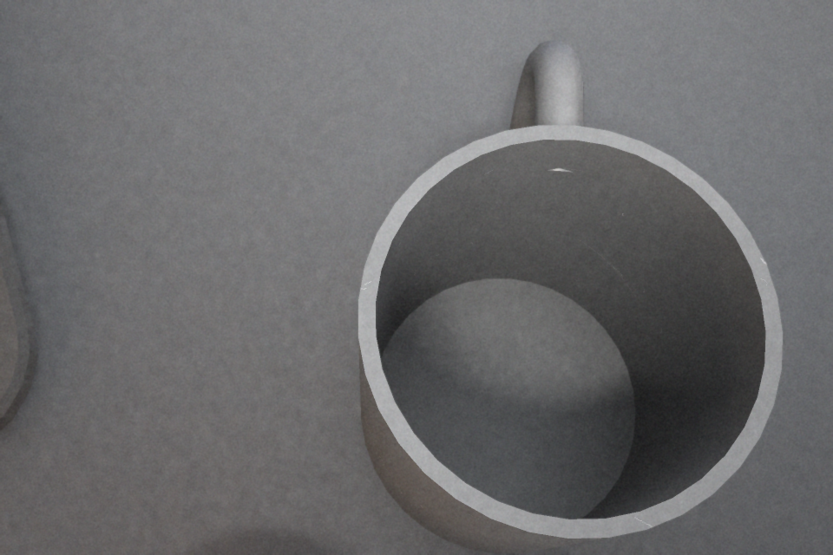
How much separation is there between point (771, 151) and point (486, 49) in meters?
0.09

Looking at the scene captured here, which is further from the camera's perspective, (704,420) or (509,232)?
(509,232)

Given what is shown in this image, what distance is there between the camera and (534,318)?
249 millimetres

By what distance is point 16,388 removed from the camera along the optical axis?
232 mm

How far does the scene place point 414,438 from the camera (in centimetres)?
15.5

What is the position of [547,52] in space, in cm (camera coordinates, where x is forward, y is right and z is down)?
(19.6, 2.7, -4.7)

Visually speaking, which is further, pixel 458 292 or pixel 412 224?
pixel 458 292

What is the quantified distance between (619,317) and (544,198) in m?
0.05

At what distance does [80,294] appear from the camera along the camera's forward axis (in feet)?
0.82

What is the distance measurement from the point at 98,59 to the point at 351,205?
8.6 cm

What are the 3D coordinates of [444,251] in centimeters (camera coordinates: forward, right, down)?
(21.6, 0.6, -0.6)

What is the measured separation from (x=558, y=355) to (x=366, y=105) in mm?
90

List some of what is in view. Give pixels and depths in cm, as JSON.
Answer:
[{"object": "mug", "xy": [561, 333], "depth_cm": 24.8}]

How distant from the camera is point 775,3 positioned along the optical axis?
288mm

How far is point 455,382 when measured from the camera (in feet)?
0.80

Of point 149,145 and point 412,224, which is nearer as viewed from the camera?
point 412,224

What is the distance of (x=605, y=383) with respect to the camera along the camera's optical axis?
24.5 cm

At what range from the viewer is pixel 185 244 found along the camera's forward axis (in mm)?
255
